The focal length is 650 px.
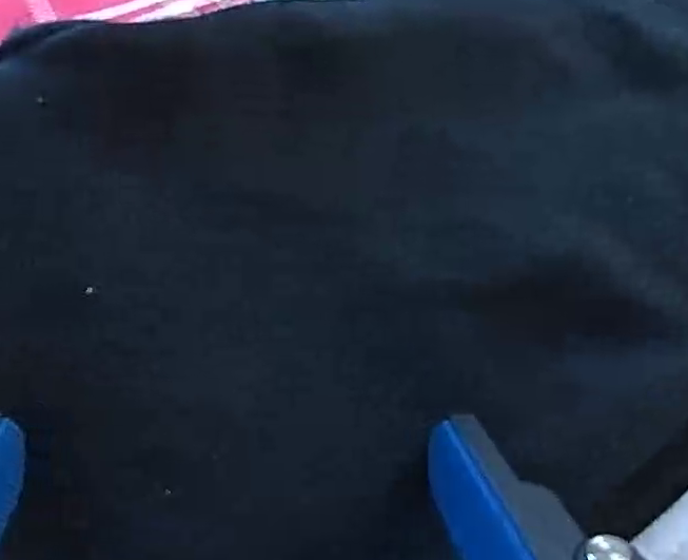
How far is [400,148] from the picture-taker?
153 mm

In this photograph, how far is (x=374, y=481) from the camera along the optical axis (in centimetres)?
11.3

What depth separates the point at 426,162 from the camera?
0.499 ft

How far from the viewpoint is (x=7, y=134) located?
13.1cm

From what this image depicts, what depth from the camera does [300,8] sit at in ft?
0.55

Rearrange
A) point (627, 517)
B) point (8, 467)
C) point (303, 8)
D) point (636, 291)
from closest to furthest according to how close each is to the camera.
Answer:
point (8, 467) < point (627, 517) < point (636, 291) < point (303, 8)

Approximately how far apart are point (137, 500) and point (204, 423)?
0.02m

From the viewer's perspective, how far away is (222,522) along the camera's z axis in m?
0.10

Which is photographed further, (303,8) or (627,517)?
(303,8)

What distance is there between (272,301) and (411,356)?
0.03 m

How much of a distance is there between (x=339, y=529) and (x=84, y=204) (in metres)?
0.08

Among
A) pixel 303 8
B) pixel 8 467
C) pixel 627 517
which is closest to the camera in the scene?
pixel 8 467

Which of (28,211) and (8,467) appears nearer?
(8,467)

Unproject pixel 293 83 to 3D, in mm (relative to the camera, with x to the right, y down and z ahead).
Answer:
(-12, -49, 157)

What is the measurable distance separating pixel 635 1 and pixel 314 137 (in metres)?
0.14

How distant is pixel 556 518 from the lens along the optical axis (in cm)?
8.5

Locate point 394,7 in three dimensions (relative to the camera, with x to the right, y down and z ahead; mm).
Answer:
(17, -78, 177)

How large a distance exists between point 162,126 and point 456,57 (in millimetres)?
83

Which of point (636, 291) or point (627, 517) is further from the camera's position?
point (636, 291)

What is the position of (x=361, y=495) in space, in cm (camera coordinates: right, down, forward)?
(0.4, 3.8, 11.2)

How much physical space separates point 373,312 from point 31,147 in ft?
0.28

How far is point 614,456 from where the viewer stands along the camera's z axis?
0.403 feet

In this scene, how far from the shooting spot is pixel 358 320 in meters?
0.13
